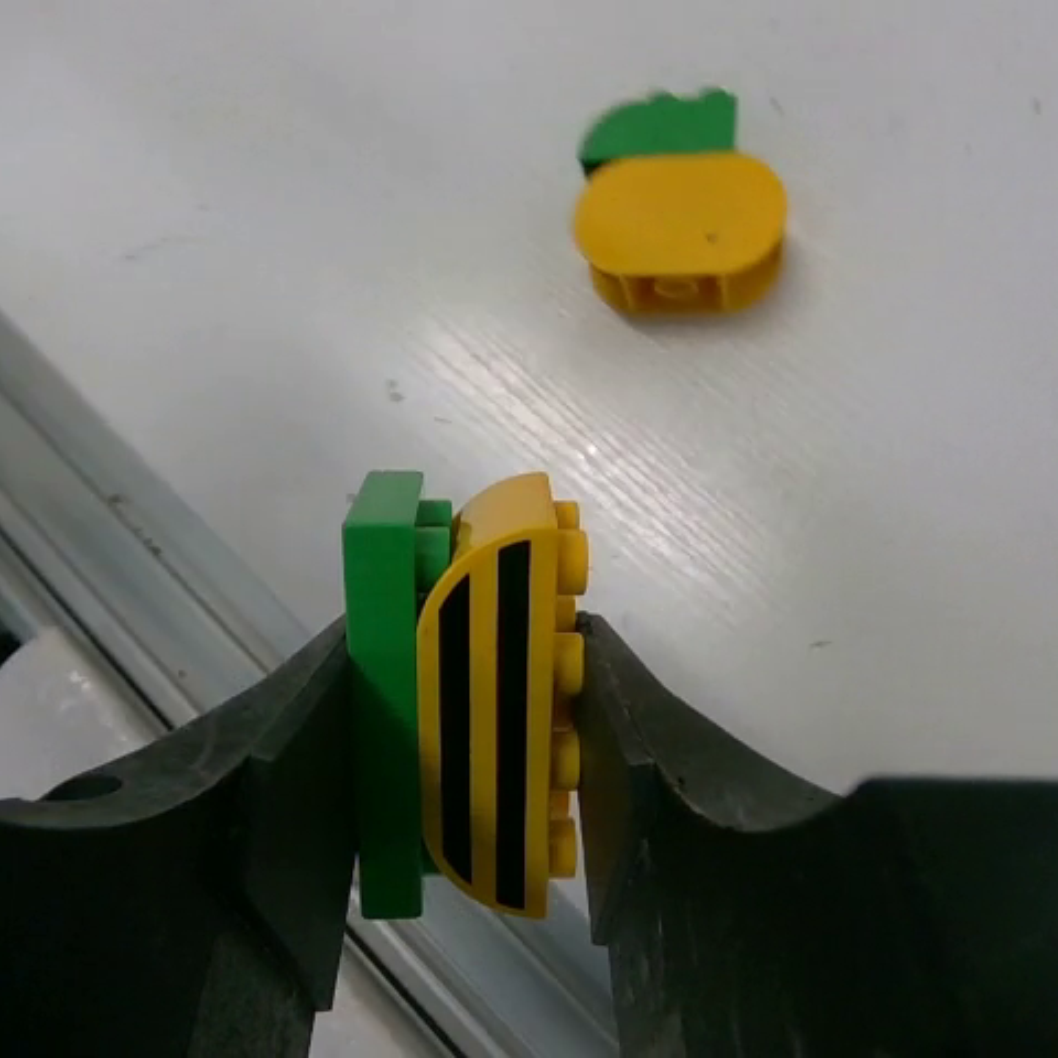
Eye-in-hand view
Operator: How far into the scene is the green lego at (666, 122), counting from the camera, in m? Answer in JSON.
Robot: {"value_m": 0.262}
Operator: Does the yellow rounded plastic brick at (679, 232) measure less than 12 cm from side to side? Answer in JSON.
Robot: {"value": true}
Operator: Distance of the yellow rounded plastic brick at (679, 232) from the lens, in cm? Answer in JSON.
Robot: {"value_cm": 25.5}
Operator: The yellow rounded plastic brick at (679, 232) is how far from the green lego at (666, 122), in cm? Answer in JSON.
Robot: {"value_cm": 3.7}
